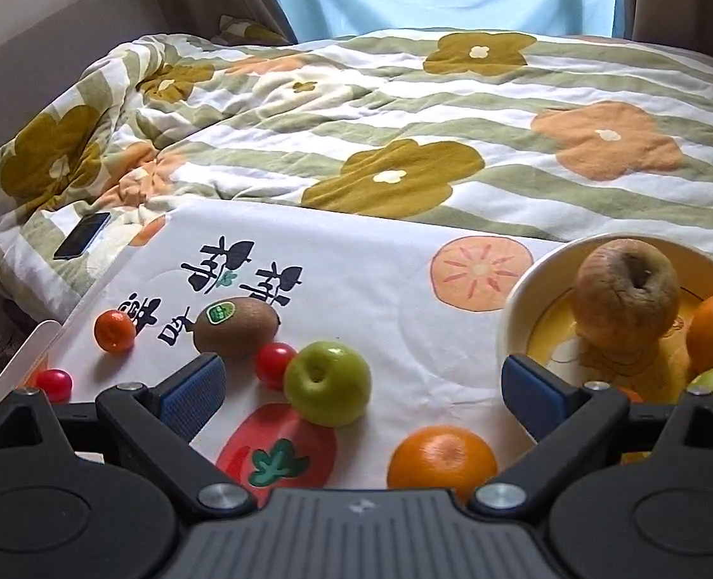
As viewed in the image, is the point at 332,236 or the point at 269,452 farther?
the point at 332,236

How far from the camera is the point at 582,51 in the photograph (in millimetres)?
941

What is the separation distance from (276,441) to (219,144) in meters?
0.866

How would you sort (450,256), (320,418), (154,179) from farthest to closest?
(154,179) > (450,256) > (320,418)

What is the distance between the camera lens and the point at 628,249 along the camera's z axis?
249mm

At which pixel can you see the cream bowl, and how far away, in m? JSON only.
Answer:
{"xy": [519, 302], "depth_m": 0.290}

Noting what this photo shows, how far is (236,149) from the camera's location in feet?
3.181

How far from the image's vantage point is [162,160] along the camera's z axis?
1011mm

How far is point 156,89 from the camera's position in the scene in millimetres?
1167

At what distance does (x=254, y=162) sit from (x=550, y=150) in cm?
56.7

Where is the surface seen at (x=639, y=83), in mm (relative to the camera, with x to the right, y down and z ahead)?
(617, -433, 820)

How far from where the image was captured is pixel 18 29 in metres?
0.993

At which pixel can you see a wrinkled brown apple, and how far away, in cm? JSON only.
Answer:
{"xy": [625, 279], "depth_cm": 24.1}

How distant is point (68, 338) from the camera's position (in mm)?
381

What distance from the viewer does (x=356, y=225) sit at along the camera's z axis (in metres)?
0.422

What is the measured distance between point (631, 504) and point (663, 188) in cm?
75.0

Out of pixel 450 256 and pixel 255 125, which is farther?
pixel 255 125

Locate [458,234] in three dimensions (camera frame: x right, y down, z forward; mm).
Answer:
(86, -45, 391)

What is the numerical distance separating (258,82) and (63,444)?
3.887ft
